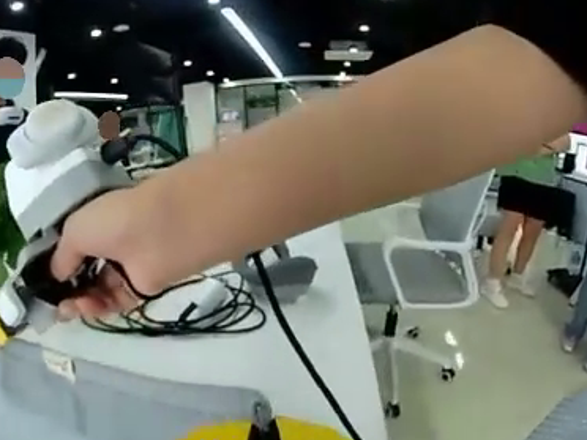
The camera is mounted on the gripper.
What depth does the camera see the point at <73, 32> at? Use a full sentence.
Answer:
The distance between the lens and the point at <73, 32> is 309.4 cm.
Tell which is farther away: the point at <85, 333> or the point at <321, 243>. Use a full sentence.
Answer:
Of the point at <85, 333> and the point at <321, 243>, the more distant from the viewpoint is the point at <321, 243>.
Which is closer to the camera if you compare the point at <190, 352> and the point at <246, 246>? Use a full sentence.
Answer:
Checking the point at <190, 352> against the point at <246, 246>, the one with less depth is the point at <246, 246>.
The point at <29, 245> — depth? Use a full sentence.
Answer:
By my estimate, the point at <29, 245> is 15.5 cm from the camera.
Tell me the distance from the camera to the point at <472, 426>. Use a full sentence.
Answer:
The depth of the point at <472, 426> is 102.9 cm.
